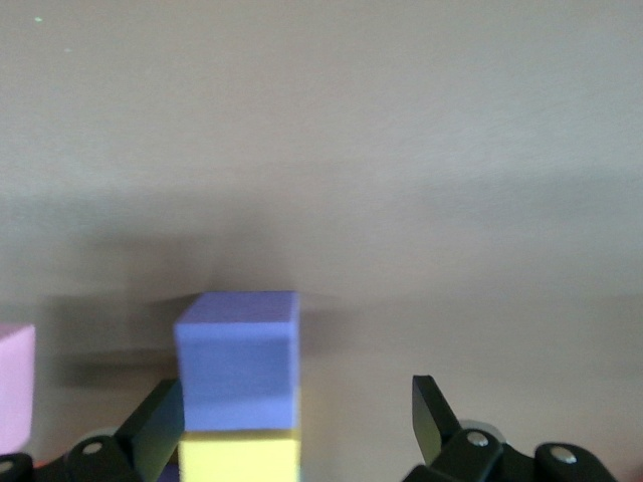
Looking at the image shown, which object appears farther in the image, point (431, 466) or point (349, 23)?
point (349, 23)

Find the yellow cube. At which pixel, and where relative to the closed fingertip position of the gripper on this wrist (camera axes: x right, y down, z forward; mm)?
(240,457), offset (-33, 52, 38)

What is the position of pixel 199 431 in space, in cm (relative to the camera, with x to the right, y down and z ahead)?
(-6.6, 10.0, 20.4)

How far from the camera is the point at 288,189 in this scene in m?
0.247

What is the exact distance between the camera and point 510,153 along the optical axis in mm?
250

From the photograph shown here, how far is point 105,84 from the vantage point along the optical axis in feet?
0.764

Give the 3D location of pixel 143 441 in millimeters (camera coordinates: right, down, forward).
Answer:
(-54, 60, 116)

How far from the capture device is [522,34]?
0.240m

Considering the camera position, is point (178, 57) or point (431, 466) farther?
point (178, 57)

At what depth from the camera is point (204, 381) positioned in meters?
0.197

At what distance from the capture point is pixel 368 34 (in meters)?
0.236

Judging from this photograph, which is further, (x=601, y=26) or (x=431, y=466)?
(x=601, y=26)

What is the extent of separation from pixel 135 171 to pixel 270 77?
102 millimetres

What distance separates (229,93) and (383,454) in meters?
0.266

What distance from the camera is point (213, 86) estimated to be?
23.6 cm

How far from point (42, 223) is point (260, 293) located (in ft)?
0.472

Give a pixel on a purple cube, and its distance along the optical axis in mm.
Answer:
(240,351), 196 mm

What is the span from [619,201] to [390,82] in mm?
174

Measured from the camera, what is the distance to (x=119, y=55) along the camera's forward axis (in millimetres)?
231
